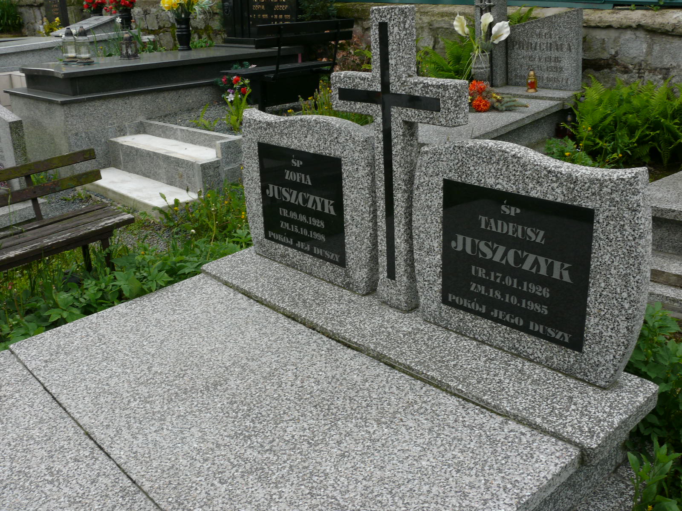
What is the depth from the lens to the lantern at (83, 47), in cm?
597.0
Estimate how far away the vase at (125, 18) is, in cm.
770.0
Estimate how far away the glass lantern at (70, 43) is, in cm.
545.0
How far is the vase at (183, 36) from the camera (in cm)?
660.0
